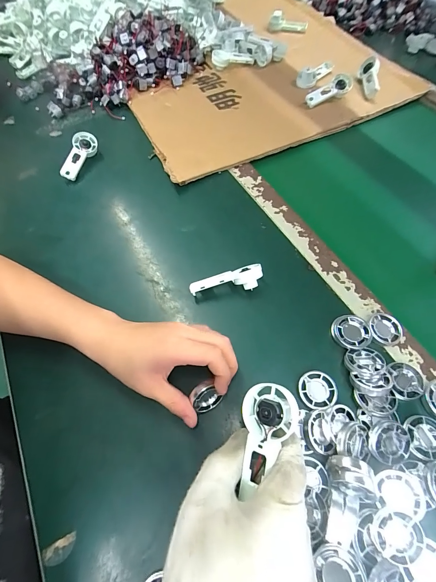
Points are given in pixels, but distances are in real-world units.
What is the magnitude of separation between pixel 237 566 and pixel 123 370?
181 mm

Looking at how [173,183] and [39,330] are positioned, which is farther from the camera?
[173,183]

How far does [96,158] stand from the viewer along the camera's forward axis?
0.53 metres

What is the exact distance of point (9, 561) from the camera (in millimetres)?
287

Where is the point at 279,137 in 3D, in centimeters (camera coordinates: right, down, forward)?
(11.0, -27.5, 51.3)

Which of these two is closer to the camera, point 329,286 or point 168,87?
point 329,286

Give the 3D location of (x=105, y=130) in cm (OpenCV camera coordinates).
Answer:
(-22.9, -32.6, 58.2)

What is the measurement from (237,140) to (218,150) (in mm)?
44

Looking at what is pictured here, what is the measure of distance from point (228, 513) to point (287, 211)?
0.39 metres

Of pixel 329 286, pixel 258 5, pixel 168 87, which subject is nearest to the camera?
pixel 329 286

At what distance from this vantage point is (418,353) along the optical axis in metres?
0.33

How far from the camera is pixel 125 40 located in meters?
0.58

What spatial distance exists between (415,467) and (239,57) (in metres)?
0.80

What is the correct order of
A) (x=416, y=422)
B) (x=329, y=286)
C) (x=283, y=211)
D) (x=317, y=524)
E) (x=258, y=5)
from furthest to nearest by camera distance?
(x=258, y=5), (x=283, y=211), (x=329, y=286), (x=416, y=422), (x=317, y=524)

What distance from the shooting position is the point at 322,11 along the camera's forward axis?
2.431ft

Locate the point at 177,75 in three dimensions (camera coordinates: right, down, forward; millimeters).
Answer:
(-87, -456, 607)

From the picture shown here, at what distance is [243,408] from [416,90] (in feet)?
2.36

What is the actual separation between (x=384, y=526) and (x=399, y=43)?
105.2cm

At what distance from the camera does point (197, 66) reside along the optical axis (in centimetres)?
63.7

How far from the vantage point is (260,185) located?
0.47m

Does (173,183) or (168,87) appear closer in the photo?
(173,183)

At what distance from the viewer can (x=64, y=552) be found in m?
0.26

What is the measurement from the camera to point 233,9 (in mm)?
788
